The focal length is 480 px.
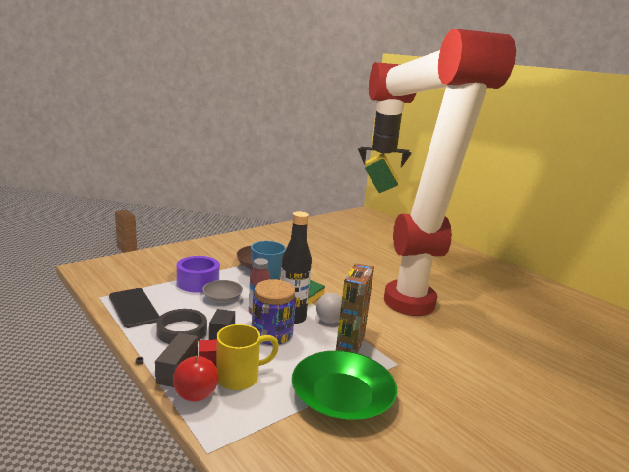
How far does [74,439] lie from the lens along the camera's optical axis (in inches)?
70.05

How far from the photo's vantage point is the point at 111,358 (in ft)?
7.339

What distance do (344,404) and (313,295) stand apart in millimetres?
340

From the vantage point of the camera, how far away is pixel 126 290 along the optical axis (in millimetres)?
1055

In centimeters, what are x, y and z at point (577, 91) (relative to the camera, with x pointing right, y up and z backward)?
(65.9, 36.1, -120.6)

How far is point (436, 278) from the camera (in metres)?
1.276

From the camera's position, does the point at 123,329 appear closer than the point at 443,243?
Yes

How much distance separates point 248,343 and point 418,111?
3.454 feet

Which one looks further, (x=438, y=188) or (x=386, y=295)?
(x=386, y=295)

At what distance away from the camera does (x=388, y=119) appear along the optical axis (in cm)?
123.2

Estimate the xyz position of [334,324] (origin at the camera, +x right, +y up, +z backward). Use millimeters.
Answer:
(42, -187, -1013)

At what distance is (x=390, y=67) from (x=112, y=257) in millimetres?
842

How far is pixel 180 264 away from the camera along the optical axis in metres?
1.112

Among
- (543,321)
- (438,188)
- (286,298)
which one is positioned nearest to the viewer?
(286,298)

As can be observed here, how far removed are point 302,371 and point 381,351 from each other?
189 millimetres

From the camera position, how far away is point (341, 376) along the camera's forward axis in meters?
0.848

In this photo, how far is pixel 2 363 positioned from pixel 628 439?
2.346 metres

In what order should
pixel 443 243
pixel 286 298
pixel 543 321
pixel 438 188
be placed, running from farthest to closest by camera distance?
pixel 543 321, pixel 443 243, pixel 438 188, pixel 286 298

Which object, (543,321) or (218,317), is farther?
(543,321)

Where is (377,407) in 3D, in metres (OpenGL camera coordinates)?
(0.101, -0.273, -0.766)

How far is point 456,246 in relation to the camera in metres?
1.516

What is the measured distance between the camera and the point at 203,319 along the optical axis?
945 mm

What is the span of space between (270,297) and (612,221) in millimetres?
891
